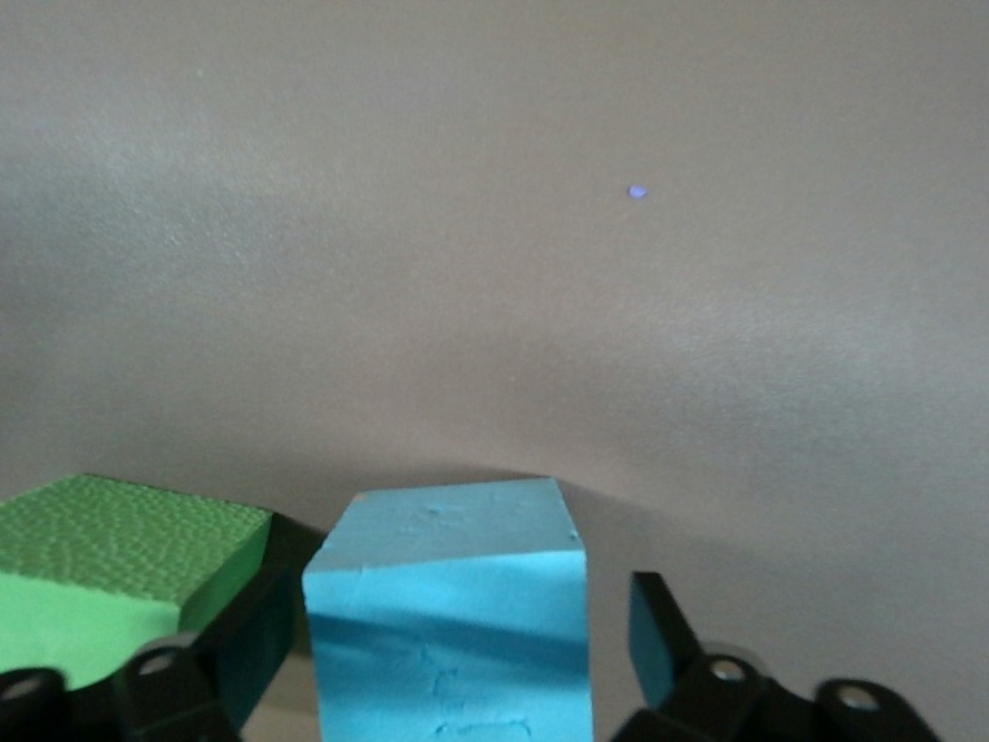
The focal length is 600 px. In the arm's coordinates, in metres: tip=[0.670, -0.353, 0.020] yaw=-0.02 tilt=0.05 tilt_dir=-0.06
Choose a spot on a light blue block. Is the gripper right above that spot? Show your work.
Light blue block: at (450, 620)
Going straight down, the gripper lands at: (461, 604)
Offset right in the picture ≈ -0.001 m
Offset up in the picture ≈ 0.013 m, after correcting for the viewing angle (in raw pixels, the point is below the landing spot)
Picture right, in the arm's axes = (cos(yaw), sin(yaw)) = (cos(-0.02), sin(-0.02)) = (1.000, -0.020)
Picture up, in the arm's axes = (-sin(yaw), cos(yaw)) = (0.020, 1.000)
Move = offset right × picture right + offset up × picture up = -0.001 × (1.000, -0.020) + 0.013 × (0.020, 1.000) = (-0.001, 0.013) m
New position = tip + move = (0.670, -0.353) + (-0.001, 0.013) = (0.669, -0.340) m
Length of the move = √((-0.001)² + 0.013²) = 0.013 m
Lined up (within 0.02 m)? 0.013 < 0.02, so yes
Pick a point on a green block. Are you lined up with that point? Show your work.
Green block: at (108, 565)
Going straight down, the gripper lands at: (461, 604)
Offset right in the picture ≈ -0.080 m
Offset up in the picture ≈ 0.022 m
Picture right, in the arm's axes = (cos(yaw), sin(yaw)) = (cos(-0.02), sin(-0.02)) = (1.000, -0.020)
Picture up, in the arm's axes = (-sin(yaw), cos(yaw)) = (0.020, 1.000)
Move = offset right × picture right + offset up × picture up = -0.080 × (1.000, -0.020) + 0.022 × (0.020, 1.000) = (-0.080, 0.024) m
New position = tip + move = (0.670, -0.353) + (-0.080, 0.024) = (0.590, -0.329) m
Length of the move = √((-0.080)² + 0.024²) = 0.084 m
Lined up (within 0.02 m)? 0.084 ≥ 0.02, so no
